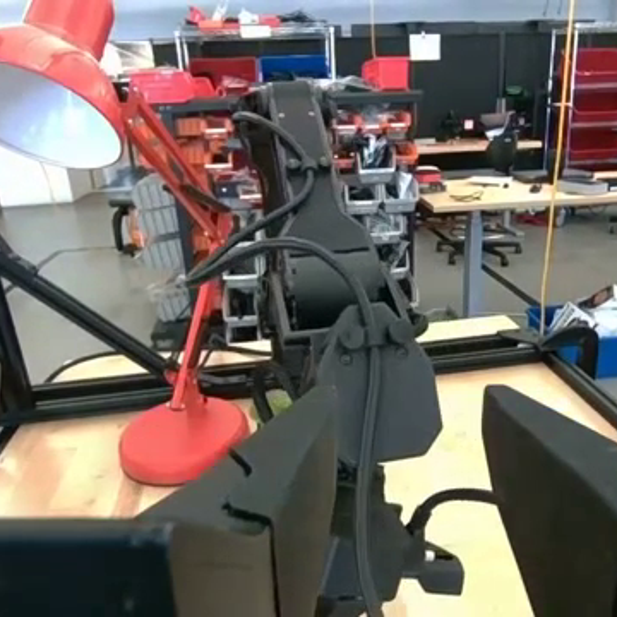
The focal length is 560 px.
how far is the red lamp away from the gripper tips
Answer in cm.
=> 39.9 centimeters
